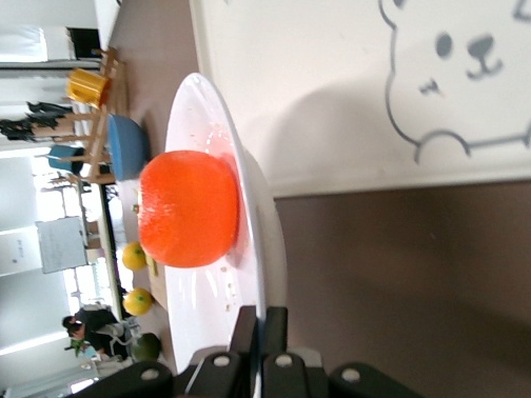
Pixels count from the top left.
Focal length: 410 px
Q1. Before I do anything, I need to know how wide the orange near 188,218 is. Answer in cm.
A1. I'd put it at 5.2 centimeters.

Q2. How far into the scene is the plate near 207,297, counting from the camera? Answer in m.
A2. It's 0.287 meters away.

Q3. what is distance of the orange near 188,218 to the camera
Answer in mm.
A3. Its depth is about 215 millimeters.

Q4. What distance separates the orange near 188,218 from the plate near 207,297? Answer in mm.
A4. Close to 95 millimeters.

